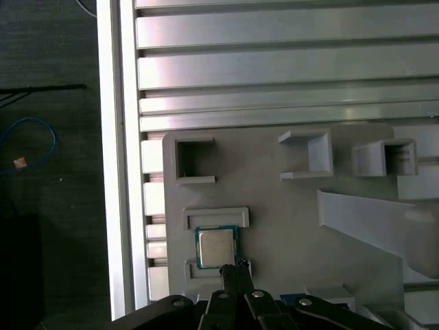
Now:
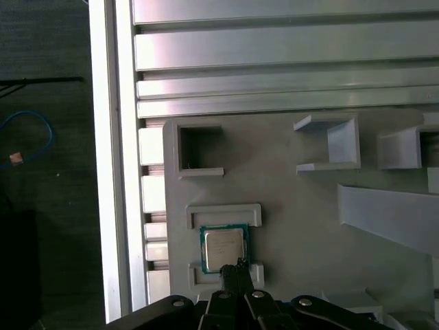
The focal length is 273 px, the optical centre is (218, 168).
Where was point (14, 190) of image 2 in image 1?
[18, 195]
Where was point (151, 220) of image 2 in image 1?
[152, 222]
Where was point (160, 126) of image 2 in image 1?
[160, 139]
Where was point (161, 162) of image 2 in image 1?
[161, 170]
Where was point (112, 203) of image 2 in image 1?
[117, 206]
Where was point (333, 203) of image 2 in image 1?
[313, 206]
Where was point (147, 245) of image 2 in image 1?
[148, 244]
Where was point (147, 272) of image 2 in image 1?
[148, 268]
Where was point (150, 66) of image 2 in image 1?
[152, 85]
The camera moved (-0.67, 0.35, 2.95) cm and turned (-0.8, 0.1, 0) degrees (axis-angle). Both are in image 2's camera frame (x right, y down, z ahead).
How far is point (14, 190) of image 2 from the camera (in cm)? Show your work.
Match in image 1: (18, 195)
Lens distortion: small
Corrected for the turn = (18, 195) rotated by (0.8, -0.1, 0) degrees = (18, 191)
Shift in x = 18 − 14 = 4 px, too small to triangulate
Depth ≈ 109.3 cm
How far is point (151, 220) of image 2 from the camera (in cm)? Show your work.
Match in image 1: (152, 222)
Lens distortion: small
Corrected for the turn = (152, 222) rotated by (0.8, -0.1, 0) degrees = (152, 218)
Shift in y = 218 − 220 = -2 px, too small to triangulate
Depth ≈ 23.2 cm
